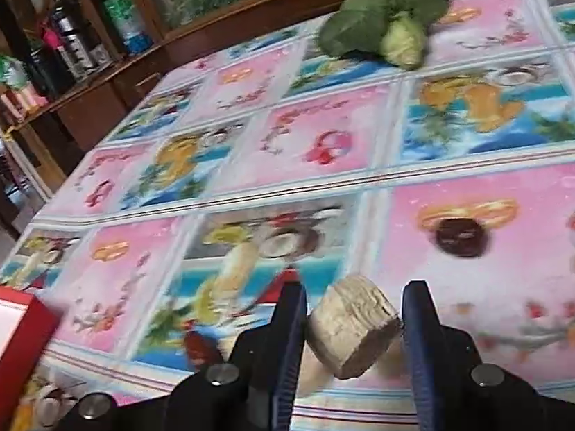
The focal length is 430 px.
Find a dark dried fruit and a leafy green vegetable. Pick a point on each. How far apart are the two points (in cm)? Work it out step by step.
Dark dried fruit: at (462, 236), depth: about 20.4 cm
Leafy green vegetable: at (385, 17), depth: about 37.3 cm
Gap across the image: about 18.3 cm
Depth gap = 37.3 - 20.4 = 16.9 cm
Total distance = sqrt(gap across the image^2 + depth gap^2) = sqrt(18.3^2 + 16.9^2) = 24.9 cm
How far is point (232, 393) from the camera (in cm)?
7.2
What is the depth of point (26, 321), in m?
0.239
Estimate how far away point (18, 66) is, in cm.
148.6
